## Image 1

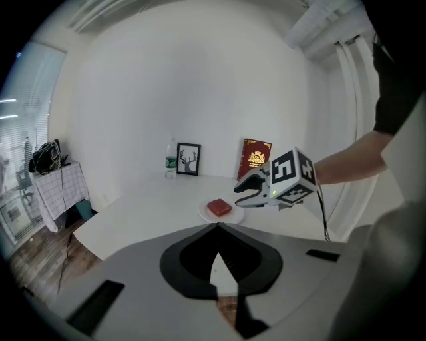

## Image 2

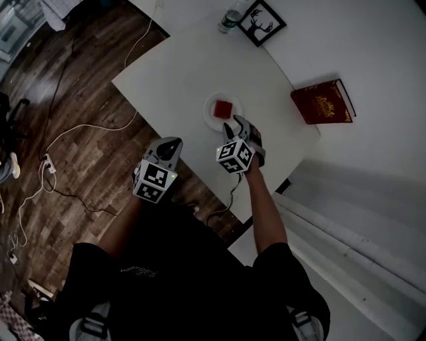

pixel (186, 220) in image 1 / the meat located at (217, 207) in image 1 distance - 10.6 cm
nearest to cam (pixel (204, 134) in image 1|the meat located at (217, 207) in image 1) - The meat located at (217, 207) in image 1
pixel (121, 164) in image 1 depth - 65.8 cm
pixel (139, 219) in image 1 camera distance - 24.1 cm
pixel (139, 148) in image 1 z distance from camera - 62.6 cm
